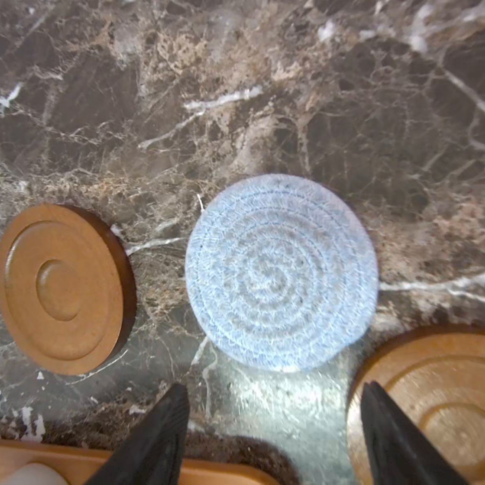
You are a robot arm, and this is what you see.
The real-world width of the grey-blue crocheted coaster at pixel x=281, y=263 is close to 106 millimeters.
